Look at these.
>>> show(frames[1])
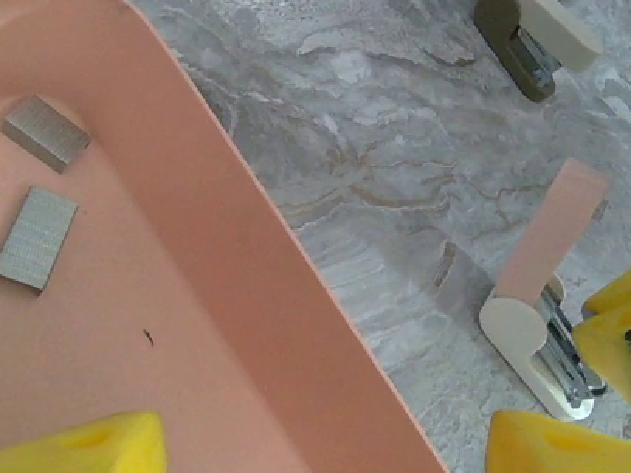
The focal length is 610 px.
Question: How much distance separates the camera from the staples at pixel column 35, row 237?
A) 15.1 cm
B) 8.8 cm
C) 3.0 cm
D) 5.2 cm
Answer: A)

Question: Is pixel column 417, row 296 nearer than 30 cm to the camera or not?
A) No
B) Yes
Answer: B)

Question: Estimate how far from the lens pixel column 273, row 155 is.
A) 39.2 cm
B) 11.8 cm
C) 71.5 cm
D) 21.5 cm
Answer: D)

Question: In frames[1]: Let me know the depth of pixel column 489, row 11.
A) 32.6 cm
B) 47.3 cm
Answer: A)

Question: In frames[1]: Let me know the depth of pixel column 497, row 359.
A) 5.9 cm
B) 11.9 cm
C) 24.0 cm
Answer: C)

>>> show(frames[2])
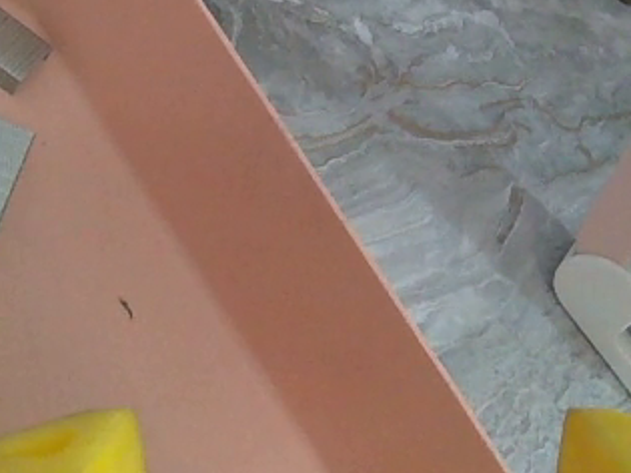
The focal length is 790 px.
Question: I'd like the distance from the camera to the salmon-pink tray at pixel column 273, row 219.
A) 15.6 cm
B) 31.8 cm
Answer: A)

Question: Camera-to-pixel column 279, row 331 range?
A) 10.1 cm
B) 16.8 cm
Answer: B)

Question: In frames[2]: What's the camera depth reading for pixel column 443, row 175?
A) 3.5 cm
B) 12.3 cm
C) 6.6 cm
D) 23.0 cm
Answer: D)

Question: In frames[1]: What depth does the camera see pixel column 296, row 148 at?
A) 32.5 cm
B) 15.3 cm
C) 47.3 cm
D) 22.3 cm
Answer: D)

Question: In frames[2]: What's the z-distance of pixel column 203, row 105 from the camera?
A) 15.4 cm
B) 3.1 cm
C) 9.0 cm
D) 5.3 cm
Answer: A)

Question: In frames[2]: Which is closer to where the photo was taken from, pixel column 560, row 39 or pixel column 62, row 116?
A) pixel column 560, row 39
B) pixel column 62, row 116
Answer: B)

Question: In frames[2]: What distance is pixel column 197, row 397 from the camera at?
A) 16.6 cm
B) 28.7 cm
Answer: A)

